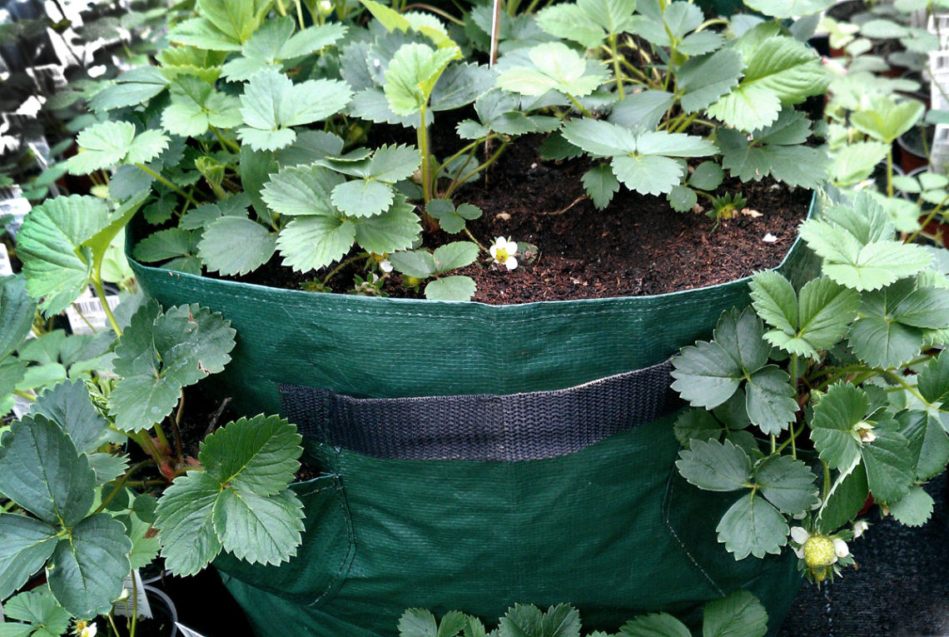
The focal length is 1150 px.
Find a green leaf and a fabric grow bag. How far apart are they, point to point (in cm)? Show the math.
Green leaf: at (236, 497), depth ≈ 57.8 cm
Fabric grow bag: at (442, 336), depth ≈ 55.8 cm
Gap in the image plane ≈ 13.3 cm
Depth gap = 57.8 - 55.8 = 2.0 cm
Total distance = sqrt(gap in the image plane^2 + depth gap^2) = sqrt(13.3^2 + 2.0^2) = 13.4 cm
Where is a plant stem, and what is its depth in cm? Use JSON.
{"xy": [424, 156], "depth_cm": 62.8}
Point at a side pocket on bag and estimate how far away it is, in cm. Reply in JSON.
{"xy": [712, 554], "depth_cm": 64.8}
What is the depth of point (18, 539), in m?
0.568
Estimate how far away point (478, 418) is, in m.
0.572
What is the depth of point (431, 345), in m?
0.561
